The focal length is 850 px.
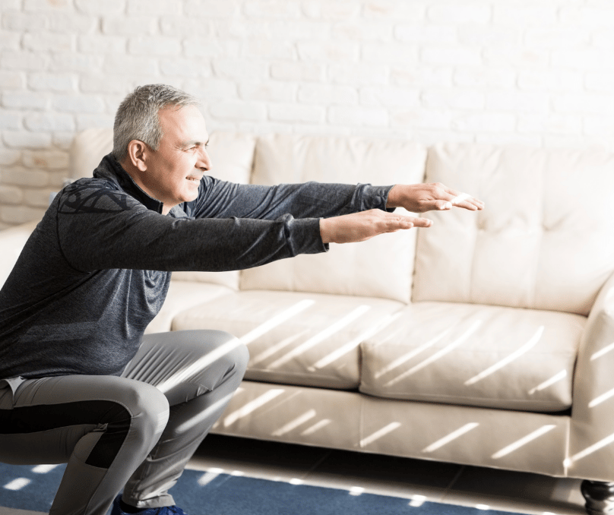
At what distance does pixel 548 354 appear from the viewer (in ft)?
6.89

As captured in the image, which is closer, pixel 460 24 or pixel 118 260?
pixel 118 260

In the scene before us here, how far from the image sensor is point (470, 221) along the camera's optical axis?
2.66 m

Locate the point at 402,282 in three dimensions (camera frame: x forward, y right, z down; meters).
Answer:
(2.69, 0.30, 0.08)

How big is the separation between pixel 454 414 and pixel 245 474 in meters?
0.61

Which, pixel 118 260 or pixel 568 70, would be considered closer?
pixel 118 260

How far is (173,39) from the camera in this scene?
3.22 metres

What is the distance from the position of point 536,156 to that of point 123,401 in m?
1.62

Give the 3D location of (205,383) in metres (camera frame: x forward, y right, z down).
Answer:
(1.88, -0.22, 0.28)

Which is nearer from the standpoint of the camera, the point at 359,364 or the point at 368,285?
the point at 359,364

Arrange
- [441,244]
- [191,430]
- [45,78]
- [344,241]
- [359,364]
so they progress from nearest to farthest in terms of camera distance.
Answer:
[344,241] < [191,430] < [359,364] < [441,244] < [45,78]

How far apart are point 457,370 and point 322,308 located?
0.49 metres

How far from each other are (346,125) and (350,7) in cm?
41

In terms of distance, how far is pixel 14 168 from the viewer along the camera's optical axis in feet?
11.4

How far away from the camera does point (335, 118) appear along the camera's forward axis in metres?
3.09

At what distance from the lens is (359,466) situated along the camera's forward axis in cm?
243

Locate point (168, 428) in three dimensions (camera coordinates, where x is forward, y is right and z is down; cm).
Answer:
(188, -31, 38)

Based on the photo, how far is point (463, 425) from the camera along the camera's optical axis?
7.10 ft

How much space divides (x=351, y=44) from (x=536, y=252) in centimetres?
102

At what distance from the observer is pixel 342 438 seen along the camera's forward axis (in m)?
2.27

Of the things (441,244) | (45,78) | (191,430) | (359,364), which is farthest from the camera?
(45,78)

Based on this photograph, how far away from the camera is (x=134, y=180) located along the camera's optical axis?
168 centimetres

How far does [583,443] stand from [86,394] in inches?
47.8
